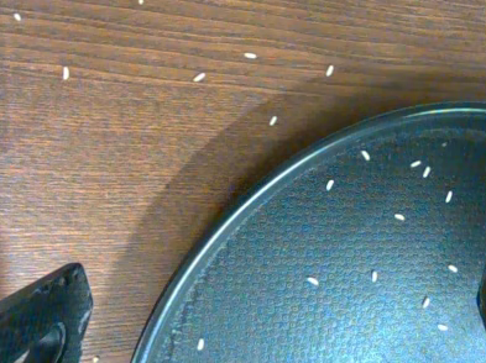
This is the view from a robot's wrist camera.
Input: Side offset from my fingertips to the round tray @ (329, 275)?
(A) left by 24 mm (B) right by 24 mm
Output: B
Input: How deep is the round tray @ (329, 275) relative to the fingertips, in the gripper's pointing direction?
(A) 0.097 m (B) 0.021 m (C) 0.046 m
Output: A
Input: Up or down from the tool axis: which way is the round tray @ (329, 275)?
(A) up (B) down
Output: B
